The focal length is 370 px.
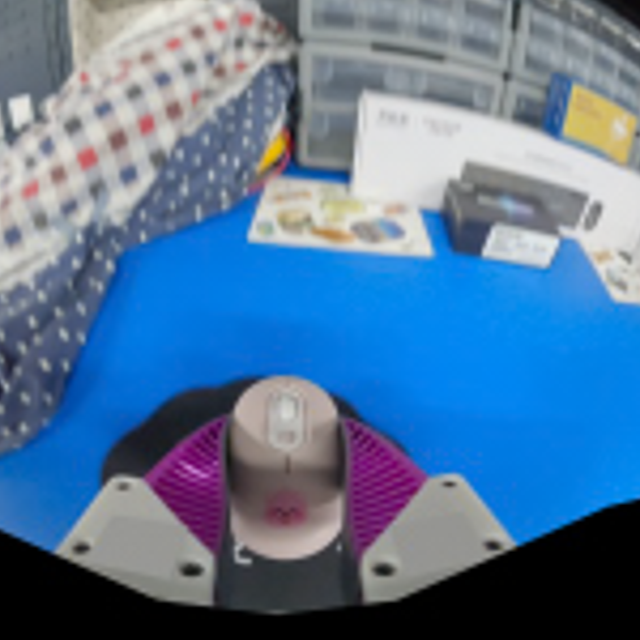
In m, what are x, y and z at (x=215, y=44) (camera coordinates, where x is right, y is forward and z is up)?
(-0.118, 0.345, 0.328)

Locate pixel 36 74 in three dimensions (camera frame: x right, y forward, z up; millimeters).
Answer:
(-647, 522, 553)

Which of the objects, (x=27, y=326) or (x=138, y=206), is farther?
(x=138, y=206)

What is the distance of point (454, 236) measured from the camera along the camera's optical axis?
1.370 feet

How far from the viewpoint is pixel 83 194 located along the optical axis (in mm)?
305

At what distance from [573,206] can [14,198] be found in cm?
71.6

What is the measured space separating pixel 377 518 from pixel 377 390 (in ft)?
0.673

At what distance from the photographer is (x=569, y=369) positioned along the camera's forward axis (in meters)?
0.315

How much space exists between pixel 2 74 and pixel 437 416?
1.124 metres

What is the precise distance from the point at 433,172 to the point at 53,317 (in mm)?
462

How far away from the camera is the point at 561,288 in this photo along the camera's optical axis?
39.9 centimetres

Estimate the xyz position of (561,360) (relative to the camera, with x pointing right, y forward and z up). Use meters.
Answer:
(0.249, 0.322, -0.049)

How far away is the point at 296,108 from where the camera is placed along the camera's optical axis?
469 mm

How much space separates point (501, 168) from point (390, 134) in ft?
0.520

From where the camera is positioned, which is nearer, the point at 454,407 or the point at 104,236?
the point at 454,407

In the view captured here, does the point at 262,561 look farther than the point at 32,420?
No

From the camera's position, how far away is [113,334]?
301 mm

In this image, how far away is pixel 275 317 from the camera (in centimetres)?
33.5

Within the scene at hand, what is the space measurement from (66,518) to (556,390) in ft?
1.375

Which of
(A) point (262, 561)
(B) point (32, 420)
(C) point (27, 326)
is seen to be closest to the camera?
(A) point (262, 561)

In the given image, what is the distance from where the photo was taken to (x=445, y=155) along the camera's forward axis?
16.69 inches

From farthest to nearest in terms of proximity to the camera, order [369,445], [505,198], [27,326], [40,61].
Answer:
[40,61] > [505,198] > [27,326] > [369,445]

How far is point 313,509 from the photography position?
135 mm
